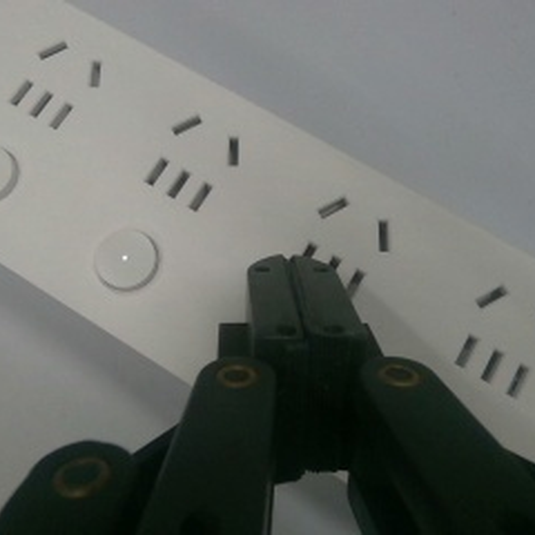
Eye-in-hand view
- Which way does the white power strip need to move, left or right, to be horizontally centred in the photo?
- Right.
- Estimate the width of the round white button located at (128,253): is it above 3cm? Answer yes or no.
- No.
- To get to the white power strip, what vertical direction in the photo does the round white button need to move in?
- Up.
- what sideways direction should the round white button move in to be centred in the image horizontally?
- Right.
